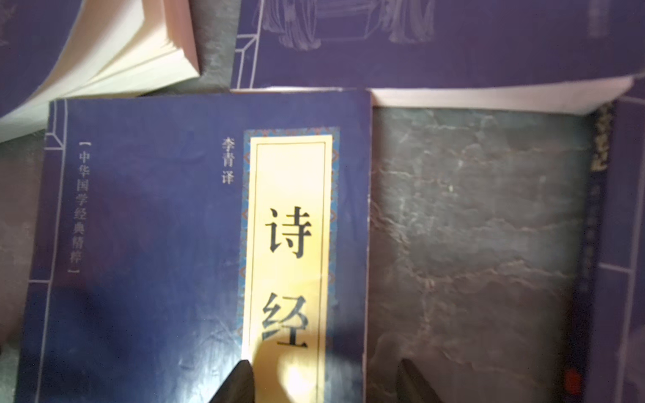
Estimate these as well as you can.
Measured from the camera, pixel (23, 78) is 12.0cm away.
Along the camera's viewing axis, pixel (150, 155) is 11.4cm out.
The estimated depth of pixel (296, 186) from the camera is 10.4cm.
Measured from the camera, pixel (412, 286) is 10.4cm away.
